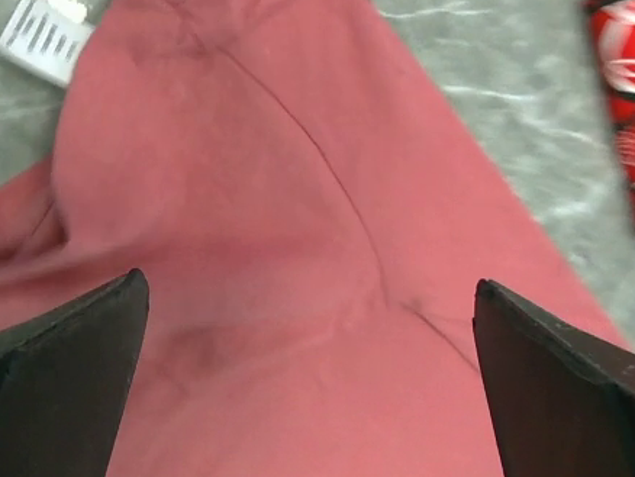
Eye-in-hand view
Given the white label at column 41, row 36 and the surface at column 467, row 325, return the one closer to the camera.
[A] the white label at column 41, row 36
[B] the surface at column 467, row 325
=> A
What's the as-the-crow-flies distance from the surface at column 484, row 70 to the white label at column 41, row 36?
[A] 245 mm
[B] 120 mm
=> A
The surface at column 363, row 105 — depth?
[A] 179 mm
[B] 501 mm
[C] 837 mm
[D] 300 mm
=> D
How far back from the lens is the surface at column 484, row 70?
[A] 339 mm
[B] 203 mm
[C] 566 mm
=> A
